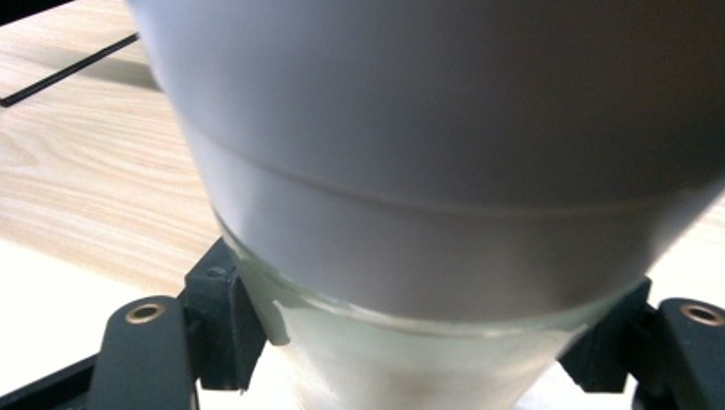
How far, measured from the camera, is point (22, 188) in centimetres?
28.4

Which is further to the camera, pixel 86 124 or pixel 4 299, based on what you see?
pixel 86 124

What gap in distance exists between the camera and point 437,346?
0.198 feet

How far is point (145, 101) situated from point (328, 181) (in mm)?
401

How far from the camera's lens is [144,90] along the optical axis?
1.277 feet

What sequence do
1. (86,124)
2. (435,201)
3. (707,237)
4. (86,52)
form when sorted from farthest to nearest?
(86,52)
(86,124)
(707,237)
(435,201)

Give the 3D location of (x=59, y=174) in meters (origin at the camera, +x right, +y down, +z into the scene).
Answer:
(-0.231, -0.023, 0.296)

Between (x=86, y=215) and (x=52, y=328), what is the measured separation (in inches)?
3.41

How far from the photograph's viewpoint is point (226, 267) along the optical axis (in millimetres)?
76

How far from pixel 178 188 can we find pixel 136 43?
0.298m

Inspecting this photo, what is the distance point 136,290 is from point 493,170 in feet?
0.775

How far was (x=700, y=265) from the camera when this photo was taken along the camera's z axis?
0.750ft

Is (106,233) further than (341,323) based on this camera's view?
Yes

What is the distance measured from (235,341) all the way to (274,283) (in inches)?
0.75

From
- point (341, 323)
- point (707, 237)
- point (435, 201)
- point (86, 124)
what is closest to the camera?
point (435, 201)

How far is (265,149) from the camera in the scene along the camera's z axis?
44 mm

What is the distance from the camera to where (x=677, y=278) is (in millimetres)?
222

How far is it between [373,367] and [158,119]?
0.356 metres

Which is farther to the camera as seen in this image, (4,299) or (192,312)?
(4,299)

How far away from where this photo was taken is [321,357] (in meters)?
0.072

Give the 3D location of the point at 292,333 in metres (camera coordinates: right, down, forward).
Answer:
(-0.013, 0.024, 0.072)

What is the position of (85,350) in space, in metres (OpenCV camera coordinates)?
(-0.141, 0.074, 0.195)

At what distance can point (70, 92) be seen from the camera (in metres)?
0.387
